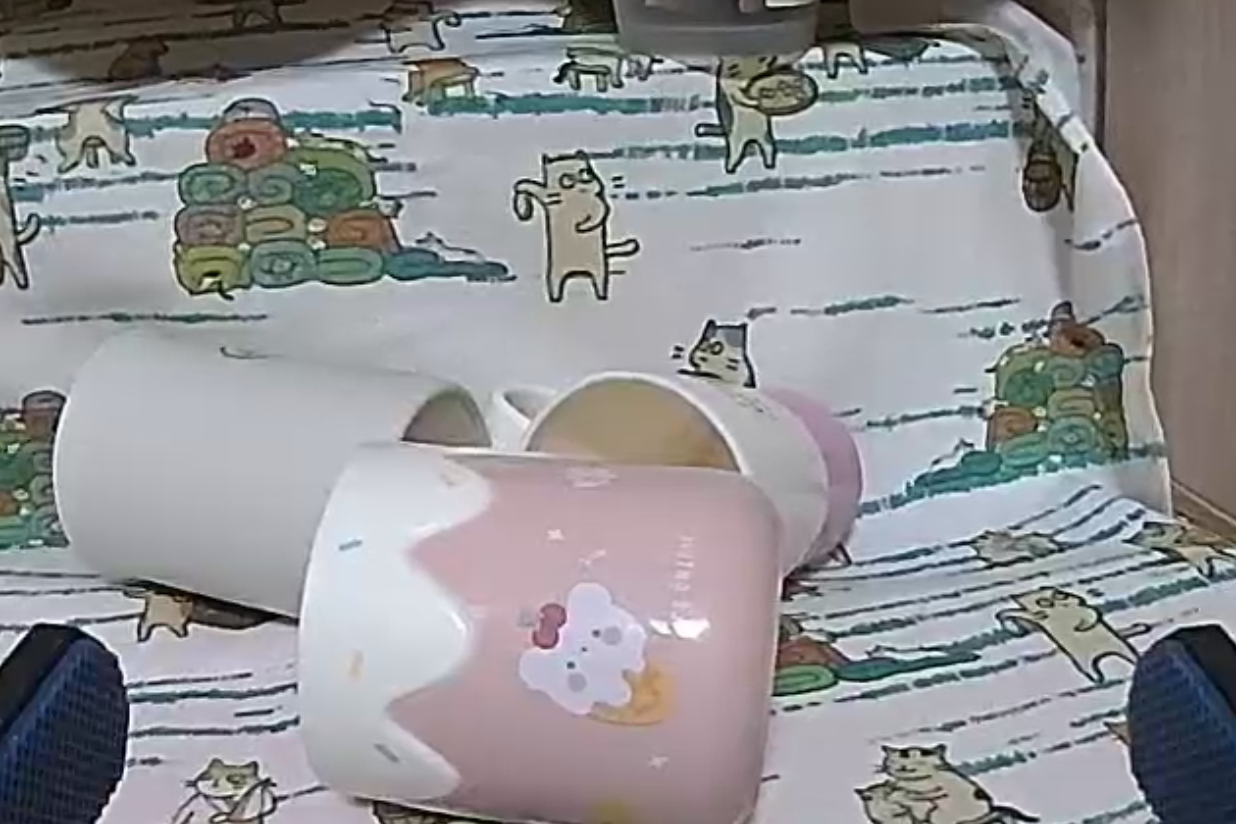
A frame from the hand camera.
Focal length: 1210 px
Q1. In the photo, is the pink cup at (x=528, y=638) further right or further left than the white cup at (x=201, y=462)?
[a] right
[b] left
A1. a

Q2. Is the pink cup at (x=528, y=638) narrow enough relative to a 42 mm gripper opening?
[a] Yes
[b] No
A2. b

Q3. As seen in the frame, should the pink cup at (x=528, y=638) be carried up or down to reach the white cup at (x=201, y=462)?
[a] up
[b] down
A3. a

